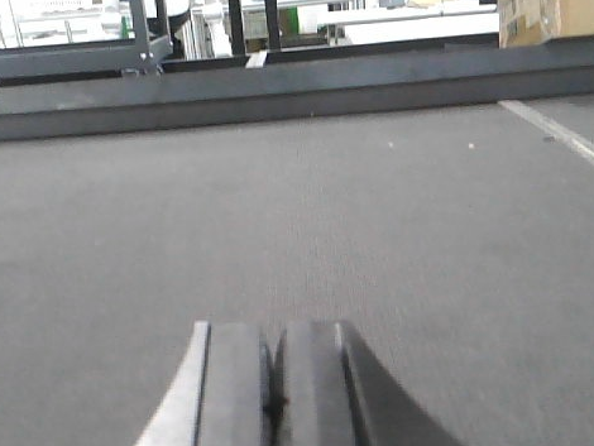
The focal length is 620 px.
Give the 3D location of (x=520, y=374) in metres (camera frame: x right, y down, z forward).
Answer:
(0.121, 0.083, 0.354)

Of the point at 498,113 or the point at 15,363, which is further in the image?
the point at 498,113

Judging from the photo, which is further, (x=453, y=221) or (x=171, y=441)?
(x=453, y=221)

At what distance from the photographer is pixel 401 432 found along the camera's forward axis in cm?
8.5

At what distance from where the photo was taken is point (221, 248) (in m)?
0.53

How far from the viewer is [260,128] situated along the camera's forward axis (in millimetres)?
889

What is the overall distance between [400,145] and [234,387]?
0.68 m

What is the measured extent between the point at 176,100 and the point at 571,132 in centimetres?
53.1

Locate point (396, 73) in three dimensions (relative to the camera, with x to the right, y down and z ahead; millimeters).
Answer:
(141, -213, 889)

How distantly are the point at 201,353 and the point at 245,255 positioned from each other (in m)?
0.41

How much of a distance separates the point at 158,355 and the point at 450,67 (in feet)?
2.14

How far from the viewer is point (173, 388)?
0.319 feet

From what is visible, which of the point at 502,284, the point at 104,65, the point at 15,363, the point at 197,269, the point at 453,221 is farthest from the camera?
the point at 104,65

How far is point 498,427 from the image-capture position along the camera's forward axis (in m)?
0.32

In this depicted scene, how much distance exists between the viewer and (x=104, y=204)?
66.0cm

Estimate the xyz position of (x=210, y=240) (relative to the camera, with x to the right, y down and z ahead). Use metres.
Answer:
(-0.077, 0.016, 0.550)

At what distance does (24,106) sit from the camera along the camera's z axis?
915 millimetres

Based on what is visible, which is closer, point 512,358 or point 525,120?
point 512,358

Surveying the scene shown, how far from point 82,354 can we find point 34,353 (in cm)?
3.4

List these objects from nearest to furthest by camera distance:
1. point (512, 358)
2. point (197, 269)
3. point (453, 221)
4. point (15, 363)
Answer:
point (512, 358) → point (15, 363) → point (197, 269) → point (453, 221)

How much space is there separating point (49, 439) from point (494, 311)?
0.905 ft

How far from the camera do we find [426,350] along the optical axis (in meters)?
0.38

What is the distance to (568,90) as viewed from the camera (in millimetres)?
897
